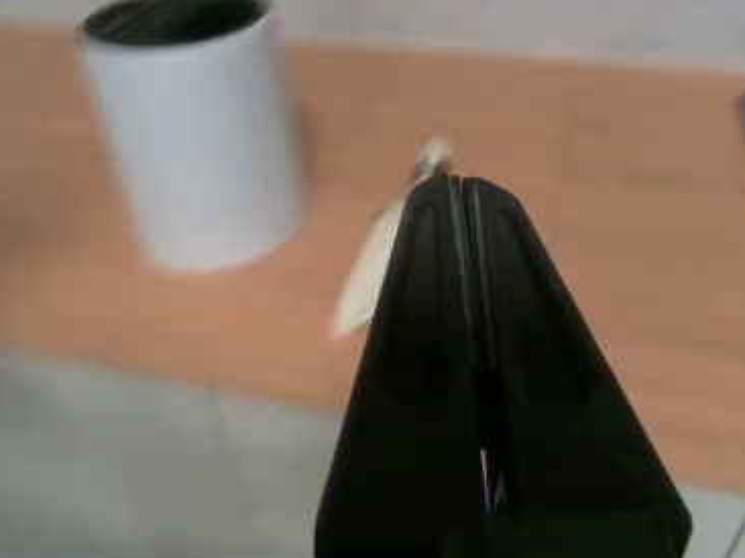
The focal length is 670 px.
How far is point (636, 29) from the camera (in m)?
0.787
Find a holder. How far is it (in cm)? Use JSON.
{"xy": [194, 123], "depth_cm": 45.7}
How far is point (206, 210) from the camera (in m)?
0.495
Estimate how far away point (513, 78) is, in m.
0.778
